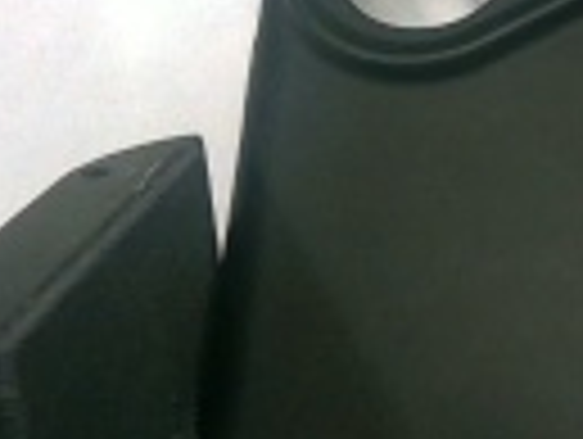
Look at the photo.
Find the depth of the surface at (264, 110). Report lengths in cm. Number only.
9.5

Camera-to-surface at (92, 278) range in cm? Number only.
7.3

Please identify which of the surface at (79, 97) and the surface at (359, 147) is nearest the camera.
surface at (359, 147)

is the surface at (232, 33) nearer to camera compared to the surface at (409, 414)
No.

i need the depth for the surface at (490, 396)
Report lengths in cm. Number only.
7.9

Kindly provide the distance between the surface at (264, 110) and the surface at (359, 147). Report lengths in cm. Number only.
1.0

